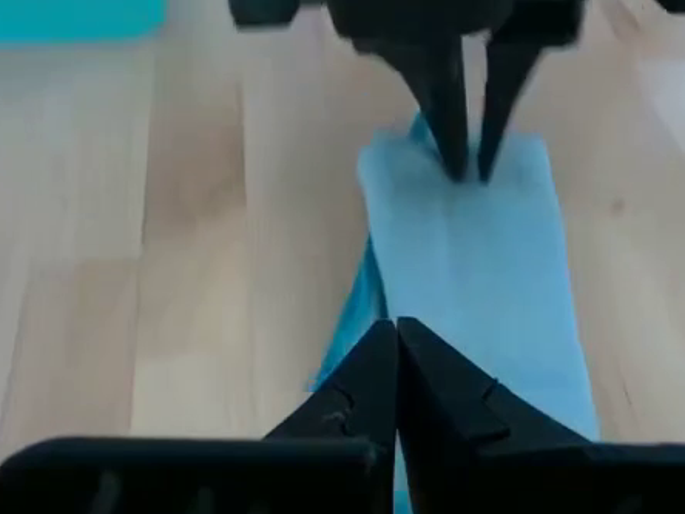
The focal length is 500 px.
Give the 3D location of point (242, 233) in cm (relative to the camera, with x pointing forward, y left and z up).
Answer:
(22.7, 4.5, 1.0)

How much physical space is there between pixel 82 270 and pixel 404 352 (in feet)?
0.582

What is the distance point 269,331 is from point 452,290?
8.0 centimetres

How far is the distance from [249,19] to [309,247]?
0.315ft

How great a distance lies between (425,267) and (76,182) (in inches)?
6.59

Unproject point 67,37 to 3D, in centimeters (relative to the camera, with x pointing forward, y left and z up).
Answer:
(27.6, 15.3, 12.1)

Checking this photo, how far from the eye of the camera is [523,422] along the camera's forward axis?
0.202 feet

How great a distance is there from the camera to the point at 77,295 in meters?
0.209

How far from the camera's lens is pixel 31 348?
0.198 metres

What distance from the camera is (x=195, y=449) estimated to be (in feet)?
0.114

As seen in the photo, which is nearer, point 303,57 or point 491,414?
point 491,414

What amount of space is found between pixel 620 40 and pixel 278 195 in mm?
240

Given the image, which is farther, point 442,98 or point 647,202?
point 647,202

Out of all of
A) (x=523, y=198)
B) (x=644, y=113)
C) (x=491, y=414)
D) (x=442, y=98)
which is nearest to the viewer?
(x=491, y=414)

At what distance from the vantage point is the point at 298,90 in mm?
271

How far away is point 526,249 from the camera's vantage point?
22.7 cm

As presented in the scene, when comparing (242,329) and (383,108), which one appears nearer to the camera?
(242,329)

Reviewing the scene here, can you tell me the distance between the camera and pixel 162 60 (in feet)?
0.906

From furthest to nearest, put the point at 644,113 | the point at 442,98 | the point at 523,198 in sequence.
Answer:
the point at 644,113 > the point at 523,198 > the point at 442,98

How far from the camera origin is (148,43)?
0.925 ft

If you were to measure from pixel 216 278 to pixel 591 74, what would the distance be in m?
0.243

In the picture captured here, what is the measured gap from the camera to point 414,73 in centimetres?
19.7

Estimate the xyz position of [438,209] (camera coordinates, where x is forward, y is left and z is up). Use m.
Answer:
(0.233, -0.045, 0.022)
